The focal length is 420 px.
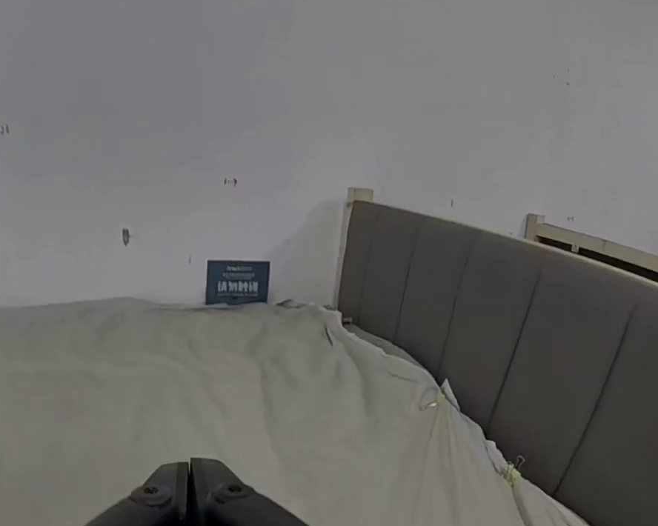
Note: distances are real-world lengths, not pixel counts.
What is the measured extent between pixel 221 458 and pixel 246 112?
88.0 cm

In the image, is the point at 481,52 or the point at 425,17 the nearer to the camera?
the point at 425,17

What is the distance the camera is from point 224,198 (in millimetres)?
1096

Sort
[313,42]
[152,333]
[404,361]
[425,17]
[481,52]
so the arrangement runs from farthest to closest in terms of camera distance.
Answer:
[481,52] → [425,17] → [313,42] → [152,333] → [404,361]

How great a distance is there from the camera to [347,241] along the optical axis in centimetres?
114.2

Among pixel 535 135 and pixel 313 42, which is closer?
pixel 313 42

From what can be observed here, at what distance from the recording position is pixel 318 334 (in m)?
0.93

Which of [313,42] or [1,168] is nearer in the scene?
[1,168]

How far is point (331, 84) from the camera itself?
3.787ft

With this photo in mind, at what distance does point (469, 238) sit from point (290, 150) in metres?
0.61

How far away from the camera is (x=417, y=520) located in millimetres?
432

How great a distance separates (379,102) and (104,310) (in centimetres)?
97.6

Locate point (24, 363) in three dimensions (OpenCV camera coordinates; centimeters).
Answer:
(-52.8, 18.1, 59.1)

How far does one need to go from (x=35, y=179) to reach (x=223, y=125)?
51.5 cm

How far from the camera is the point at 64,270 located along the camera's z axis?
3.115ft

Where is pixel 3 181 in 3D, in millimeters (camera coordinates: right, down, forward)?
(-808, -226, 830)

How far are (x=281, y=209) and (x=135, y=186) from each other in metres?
0.41

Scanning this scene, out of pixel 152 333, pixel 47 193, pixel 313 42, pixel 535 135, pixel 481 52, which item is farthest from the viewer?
pixel 535 135

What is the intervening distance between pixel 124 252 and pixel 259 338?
44.9 centimetres

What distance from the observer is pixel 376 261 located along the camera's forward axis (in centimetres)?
98.8

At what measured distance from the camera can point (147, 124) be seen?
967mm

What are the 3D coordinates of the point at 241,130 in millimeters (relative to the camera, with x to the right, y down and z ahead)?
(-218, -357, 1076)

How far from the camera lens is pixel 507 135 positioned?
1.47 m
